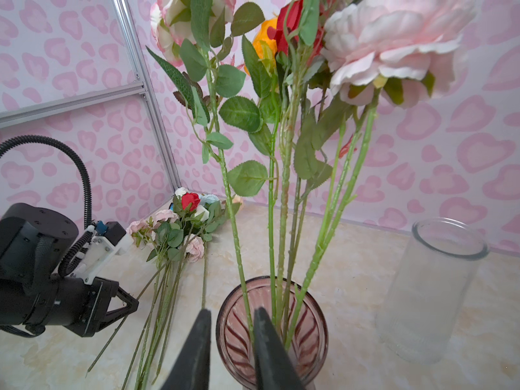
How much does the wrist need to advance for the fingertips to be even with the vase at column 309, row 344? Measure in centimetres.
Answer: approximately 5.5 centimetres
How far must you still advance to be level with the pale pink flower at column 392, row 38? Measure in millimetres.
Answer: approximately 68 millimetres
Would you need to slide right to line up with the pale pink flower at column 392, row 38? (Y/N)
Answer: Y
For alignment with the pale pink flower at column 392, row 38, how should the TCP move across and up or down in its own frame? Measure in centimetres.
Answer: 8.3 centimetres to the right; 10.4 centimetres up
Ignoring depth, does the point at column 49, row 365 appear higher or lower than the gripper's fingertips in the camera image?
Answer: lower
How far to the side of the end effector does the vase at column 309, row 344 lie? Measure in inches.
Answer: 2.8 inches to the right
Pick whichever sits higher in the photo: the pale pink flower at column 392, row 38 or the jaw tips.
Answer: the pale pink flower at column 392, row 38
